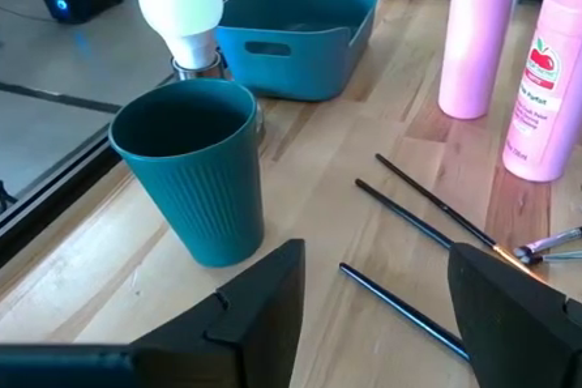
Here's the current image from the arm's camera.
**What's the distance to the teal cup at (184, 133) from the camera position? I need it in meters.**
0.278 meters.

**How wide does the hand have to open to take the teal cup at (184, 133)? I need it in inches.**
2.7 inches.

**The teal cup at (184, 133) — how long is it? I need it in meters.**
0.114 meters.

